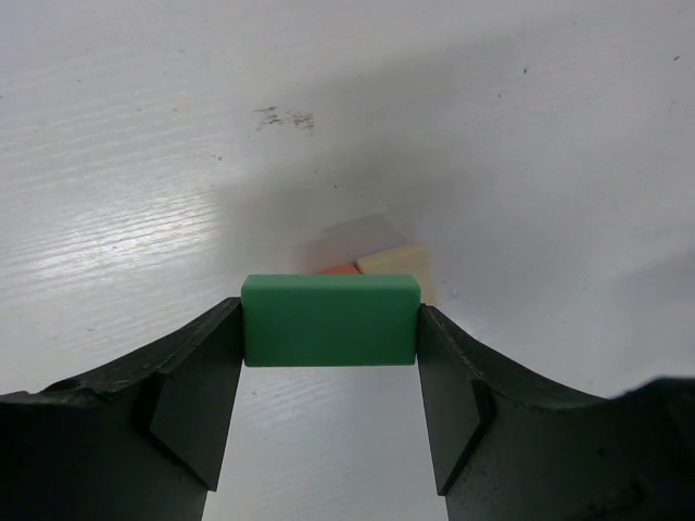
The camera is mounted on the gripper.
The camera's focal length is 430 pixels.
Question: Need the farther of the green block at 331,319 and the little tower at 364,262 from the camera.
Answer: Ranking the green block at 331,319 and the little tower at 364,262 by depth, the farther comes out as the little tower.

Question: I need the depth offset of the point at 72,371 relative to the point at 210,470, please.
Answer: Relative to the camera, the point at 72,371 is deeper than the point at 210,470 by 92 millimeters.

Question: Depth check: is the point at 252,494 in front of the point at 171,178 from the camera's point of view?
Answer: No.

Question: depth from camera for the point at 112,290
Answer: The distance from the camera to the point at 112,290 is 200 millimeters.

Question: Can you tell how far the point at 485,414 is from the camera?
Answer: The depth of the point at 485,414 is 75 millimeters.

Question: What's the z-distance of the point at 491,282 from the camera?
Answer: In this image, the depth of the point at 491,282 is roughly 230 millimeters.

Question: I need the actual distance from the little tower at 364,262 to the green block at 331,319, not the on-screen one.
Answer: A string stretched from the little tower at 364,262 to the green block at 331,319 would measure 66 millimeters.

Question: The point at 252,494 from the point at 112,290, distance?
Answer: From the point at 252,494 to the point at 112,290 it is 132 millimeters.

